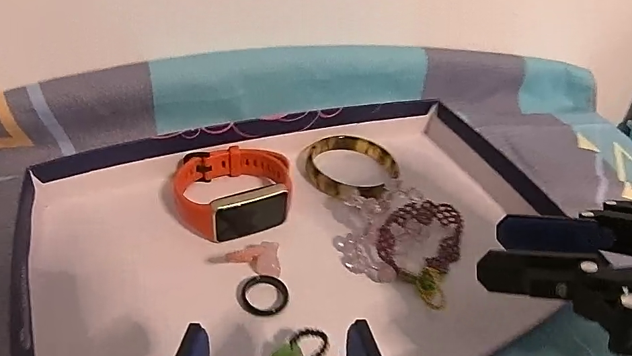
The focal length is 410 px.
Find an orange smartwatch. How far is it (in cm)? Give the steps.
Pixel: (229, 217)
Opposite edges: (175, 203), (291, 183)
Size in pixels = √((291 − 175)² + (203 − 183)²) = 118 px
Real size ≈ 6.1 cm
Distance from the camera = focal length × real size ÷ size in pixels = 410 × 6.1 ÷ 118 = 21.2 cm
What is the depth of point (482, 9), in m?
0.356
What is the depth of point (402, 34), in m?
0.348
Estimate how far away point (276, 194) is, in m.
0.210
